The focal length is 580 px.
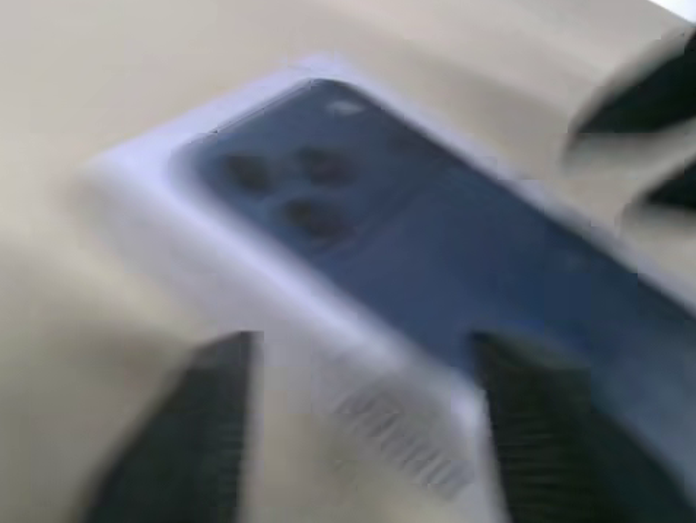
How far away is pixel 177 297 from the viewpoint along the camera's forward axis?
5.23 inches

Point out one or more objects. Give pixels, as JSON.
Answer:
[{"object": "lid", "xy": [457, 253]}]

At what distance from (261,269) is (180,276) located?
0.070 feet

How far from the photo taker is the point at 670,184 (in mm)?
162

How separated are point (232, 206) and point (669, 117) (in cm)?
12.8

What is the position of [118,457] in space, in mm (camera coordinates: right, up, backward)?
(-29, -25, -69)

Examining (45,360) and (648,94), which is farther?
(648,94)

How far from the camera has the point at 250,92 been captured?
174mm

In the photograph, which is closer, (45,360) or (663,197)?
(45,360)

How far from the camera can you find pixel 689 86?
0.174 meters

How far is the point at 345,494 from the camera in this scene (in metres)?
0.113

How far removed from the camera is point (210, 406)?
0.075m

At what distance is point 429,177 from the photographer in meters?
0.167

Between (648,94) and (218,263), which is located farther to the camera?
(648,94)

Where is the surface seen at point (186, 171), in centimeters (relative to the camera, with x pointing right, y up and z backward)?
(-4.0, 2.2, -14.0)

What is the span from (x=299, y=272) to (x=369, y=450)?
0.135 feet

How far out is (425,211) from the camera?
15.6 centimetres

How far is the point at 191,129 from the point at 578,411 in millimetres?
118
